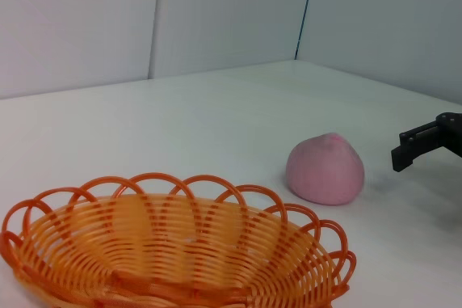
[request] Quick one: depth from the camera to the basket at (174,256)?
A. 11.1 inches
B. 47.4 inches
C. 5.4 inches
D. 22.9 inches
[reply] A
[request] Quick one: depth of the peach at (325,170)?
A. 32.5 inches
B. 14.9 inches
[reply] B
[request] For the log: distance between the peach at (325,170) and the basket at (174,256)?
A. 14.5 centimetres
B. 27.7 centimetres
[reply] A
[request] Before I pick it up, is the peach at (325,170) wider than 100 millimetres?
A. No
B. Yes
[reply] A
